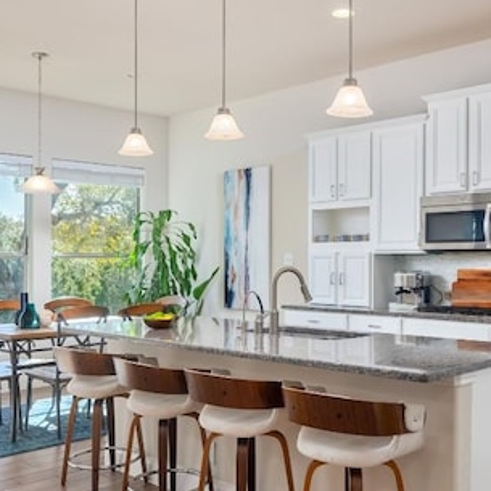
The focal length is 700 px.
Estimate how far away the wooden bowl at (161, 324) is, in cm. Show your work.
Edge pixels: (144, 323), (175, 322)
Actual size ≈ 18.3 cm
Size in the image = √((175 − 144)² + (323 − 322)²) = 31 px
Depth = focal length × actual size ÷ size in the image = 700 × 18.3 ÷ 31 = 413.2 cm
